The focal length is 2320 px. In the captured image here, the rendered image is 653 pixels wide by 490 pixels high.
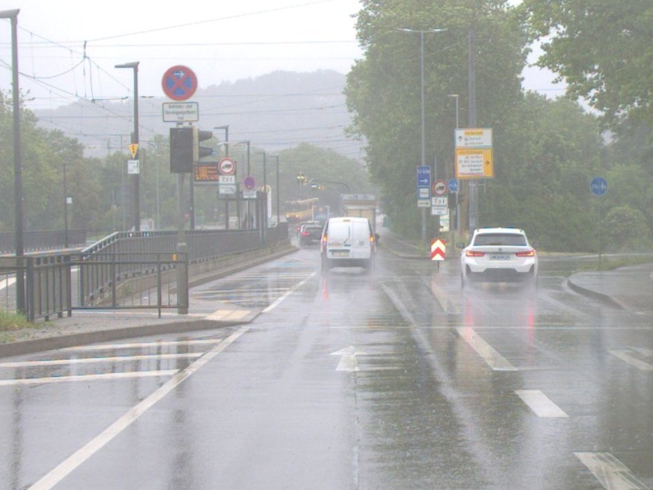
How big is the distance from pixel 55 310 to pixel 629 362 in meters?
44.2

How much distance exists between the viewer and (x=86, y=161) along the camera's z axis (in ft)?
125

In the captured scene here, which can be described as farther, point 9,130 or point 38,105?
point 9,130

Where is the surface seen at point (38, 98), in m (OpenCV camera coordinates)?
(-4.32, -2.18, 35.00)

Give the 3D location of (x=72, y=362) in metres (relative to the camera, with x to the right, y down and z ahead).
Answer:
(-2.79, 1.28, 25.61)

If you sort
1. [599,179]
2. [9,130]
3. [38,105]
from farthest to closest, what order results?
1. [599,179]
2. [9,130]
3. [38,105]

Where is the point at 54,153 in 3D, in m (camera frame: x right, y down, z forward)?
(-4.39, -1.47, 37.72)

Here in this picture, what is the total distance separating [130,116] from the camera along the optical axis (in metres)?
38.0

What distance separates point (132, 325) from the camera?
32.3 m

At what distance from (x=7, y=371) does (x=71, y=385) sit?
2.28m

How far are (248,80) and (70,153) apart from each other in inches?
123

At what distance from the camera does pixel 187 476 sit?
38.1m

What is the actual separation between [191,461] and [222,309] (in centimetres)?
301

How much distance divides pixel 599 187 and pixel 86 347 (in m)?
47.2

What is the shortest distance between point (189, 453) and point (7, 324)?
954cm

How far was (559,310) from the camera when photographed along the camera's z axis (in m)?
53.5

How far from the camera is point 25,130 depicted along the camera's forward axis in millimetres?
37843

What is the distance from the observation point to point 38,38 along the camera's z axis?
35029 mm

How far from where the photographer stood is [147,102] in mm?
37992

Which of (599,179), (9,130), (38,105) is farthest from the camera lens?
(599,179)

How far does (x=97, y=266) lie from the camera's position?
3619 cm

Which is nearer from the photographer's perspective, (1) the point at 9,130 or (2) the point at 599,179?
(1) the point at 9,130
